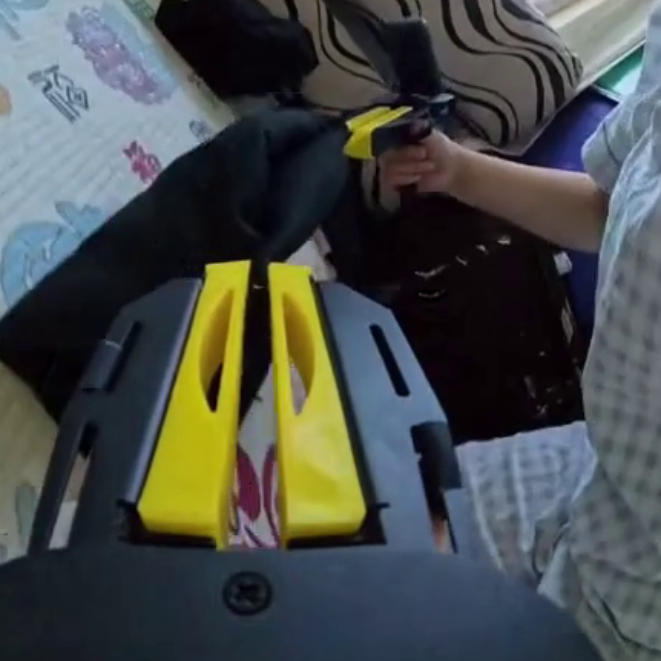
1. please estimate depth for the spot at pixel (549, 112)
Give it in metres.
0.910 metres
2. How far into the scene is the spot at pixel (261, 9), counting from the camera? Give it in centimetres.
57.7 centimetres
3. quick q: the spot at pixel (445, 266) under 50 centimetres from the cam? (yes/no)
no
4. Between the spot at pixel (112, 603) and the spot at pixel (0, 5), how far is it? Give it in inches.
20.1 inches
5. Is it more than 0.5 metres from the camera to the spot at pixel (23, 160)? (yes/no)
no
